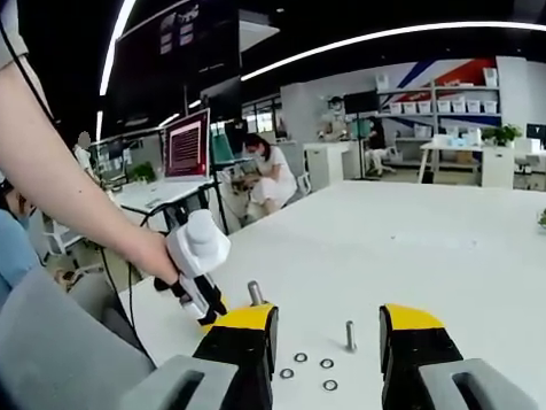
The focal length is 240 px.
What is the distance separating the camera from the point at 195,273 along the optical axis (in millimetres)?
309

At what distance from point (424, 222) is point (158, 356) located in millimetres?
773

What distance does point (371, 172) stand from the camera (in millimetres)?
4618

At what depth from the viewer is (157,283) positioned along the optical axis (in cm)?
54.4

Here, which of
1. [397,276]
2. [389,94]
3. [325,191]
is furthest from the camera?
[389,94]

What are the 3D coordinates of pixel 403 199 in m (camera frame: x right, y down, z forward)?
(0.515, -0.022, 0.864)

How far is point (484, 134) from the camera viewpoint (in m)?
2.308

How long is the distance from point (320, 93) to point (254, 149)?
15.126ft

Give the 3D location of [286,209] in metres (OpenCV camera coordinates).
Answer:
(0.055, 0.019, 0.999)

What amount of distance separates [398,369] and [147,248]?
31.8 cm

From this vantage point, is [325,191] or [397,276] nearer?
[397,276]

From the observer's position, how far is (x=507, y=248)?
0.373 m

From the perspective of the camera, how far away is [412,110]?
15.921ft

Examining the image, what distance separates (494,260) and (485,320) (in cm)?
20.9

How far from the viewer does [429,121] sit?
4.611 m

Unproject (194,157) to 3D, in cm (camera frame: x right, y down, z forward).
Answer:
(-29.9, -17.1, 86.4)

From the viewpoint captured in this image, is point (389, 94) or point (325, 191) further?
point (389, 94)

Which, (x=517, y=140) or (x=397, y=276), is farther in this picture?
(x=517, y=140)

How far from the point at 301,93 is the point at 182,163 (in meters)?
6.458

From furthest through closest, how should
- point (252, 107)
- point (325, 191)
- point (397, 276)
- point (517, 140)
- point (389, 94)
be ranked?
point (252, 107) → point (389, 94) → point (517, 140) → point (325, 191) → point (397, 276)

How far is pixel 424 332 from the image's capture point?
6.9cm

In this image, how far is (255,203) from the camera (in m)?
2.815

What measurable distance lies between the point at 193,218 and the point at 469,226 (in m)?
0.709
